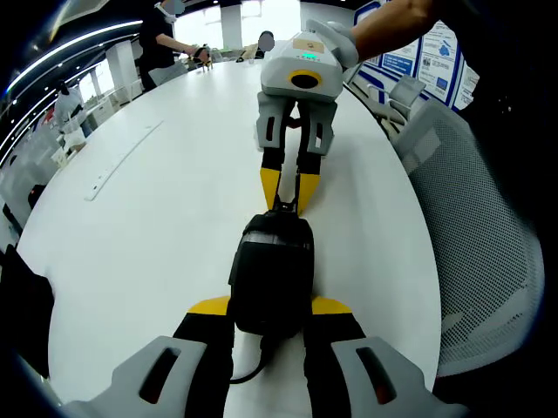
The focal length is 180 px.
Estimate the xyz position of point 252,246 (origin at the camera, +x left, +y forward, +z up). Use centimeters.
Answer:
(1.1, 8.8, -1.7)

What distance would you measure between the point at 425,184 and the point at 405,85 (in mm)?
2130

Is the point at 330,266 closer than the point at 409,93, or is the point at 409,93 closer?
the point at 330,266

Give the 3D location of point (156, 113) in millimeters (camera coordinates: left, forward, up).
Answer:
(395, 460, 331)

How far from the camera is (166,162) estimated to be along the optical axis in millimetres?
281

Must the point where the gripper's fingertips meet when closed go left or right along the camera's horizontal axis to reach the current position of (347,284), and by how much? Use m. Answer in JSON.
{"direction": "right", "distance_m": 0.070}

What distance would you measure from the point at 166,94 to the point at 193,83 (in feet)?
0.542

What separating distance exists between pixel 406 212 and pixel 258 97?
248mm

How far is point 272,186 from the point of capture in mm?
195

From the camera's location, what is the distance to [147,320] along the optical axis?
13.3 cm

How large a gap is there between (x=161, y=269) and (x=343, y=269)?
19.6 centimetres

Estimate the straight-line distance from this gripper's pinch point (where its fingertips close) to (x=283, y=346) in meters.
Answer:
0.059

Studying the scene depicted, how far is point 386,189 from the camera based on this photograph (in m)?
0.244

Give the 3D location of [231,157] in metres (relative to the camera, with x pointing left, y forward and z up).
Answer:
(0.069, 0.281, 0.088)

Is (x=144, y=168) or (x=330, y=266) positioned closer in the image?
(x=330, y=266)

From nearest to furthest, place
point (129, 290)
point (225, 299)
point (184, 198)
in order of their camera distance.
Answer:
point (225, 299) → point (129, 290) → point (184, 198)

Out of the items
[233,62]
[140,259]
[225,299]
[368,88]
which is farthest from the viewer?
[368,88]

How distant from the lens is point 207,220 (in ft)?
0.684

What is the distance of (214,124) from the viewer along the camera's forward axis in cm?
36.2

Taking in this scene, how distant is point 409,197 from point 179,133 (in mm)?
467

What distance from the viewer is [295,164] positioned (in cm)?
27.0

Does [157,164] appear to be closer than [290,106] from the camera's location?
No

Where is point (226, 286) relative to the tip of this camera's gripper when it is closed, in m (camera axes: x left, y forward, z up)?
(0.050, 0.048, -0.014)

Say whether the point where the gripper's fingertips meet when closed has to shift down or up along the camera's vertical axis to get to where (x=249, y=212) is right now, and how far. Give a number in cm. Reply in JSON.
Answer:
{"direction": "up", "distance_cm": 5.8}

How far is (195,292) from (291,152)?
242 millimetres

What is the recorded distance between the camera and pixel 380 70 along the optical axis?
2035 millimetres

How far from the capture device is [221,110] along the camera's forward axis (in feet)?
1.360
